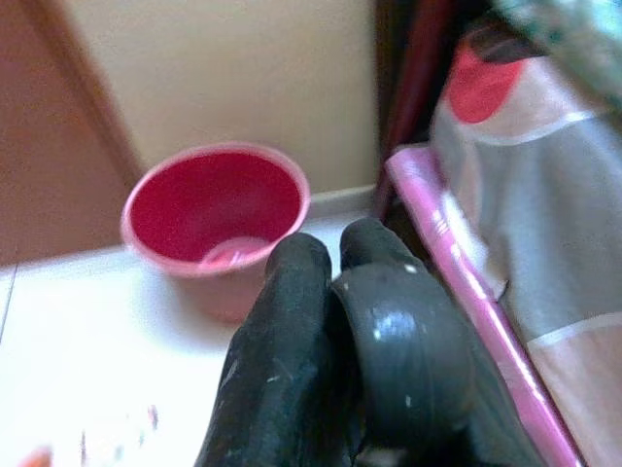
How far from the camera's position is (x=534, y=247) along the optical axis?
0.40 m

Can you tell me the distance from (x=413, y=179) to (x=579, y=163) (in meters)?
0.24

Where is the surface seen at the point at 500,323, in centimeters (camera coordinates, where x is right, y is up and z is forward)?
(21.7, -11.0, 45.2)

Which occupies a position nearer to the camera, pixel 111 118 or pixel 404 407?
pixel 404 407

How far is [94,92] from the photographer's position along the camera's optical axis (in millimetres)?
580

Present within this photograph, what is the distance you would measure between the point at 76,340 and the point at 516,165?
0.81 meters

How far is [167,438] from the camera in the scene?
2.114 feet

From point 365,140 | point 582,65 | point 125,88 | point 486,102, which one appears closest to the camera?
point 582,65

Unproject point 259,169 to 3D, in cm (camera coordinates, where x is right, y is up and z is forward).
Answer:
(-9.3, 10.4, 70.3)

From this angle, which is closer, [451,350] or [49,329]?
[451,350]

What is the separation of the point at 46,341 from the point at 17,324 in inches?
3.33

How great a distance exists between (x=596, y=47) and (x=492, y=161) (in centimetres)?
14.1

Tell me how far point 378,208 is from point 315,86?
0.26 meters

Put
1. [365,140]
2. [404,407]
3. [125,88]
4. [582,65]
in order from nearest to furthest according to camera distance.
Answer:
[404,407] → [582,65] → [125,88] → [365,140]

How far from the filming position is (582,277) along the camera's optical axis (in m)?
0.36

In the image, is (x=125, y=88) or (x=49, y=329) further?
(x=49, y=329)

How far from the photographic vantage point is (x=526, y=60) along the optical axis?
393 millimetres

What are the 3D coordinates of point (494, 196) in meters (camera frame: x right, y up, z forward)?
(0.207, 0.036, 0.446)

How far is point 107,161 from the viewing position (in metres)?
0.68

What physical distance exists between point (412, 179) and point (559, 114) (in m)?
0.23

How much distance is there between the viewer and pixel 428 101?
0.56m

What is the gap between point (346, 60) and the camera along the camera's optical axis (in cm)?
61.5

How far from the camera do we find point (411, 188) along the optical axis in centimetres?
57.0
